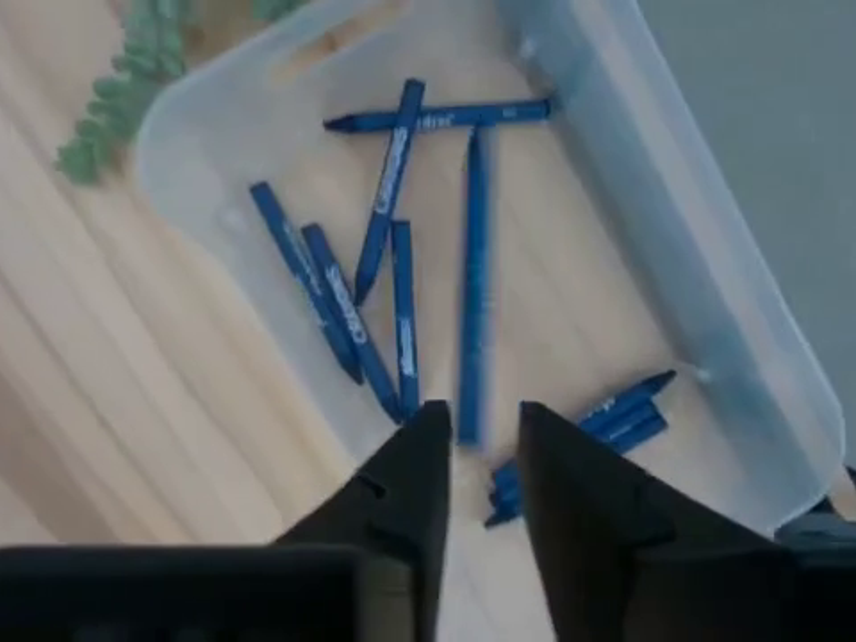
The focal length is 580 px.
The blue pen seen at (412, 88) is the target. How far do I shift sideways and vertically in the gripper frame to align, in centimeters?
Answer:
It's 1.9 cm left and 6.3 cm up.
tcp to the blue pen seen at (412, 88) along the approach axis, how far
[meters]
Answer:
Around 0.148 m forward.
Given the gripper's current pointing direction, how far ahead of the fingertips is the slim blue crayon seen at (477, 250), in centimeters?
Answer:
Roughly 13.9 cm ahead of the tips.
